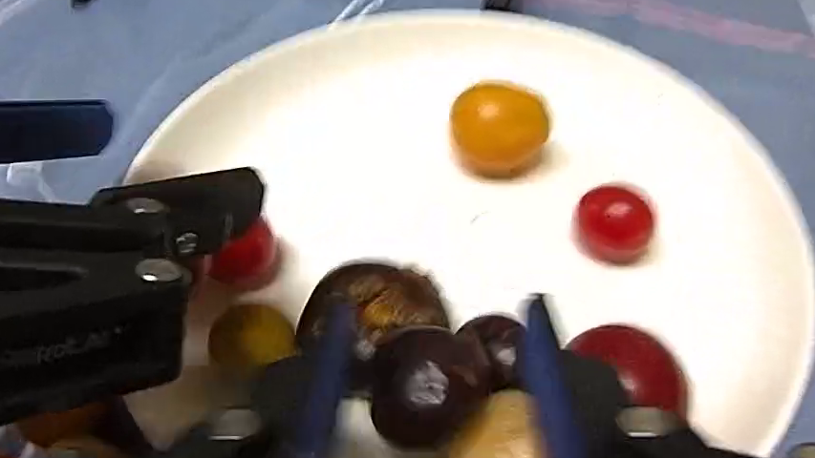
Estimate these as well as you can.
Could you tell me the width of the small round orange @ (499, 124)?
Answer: Approximately 3.9 cm.
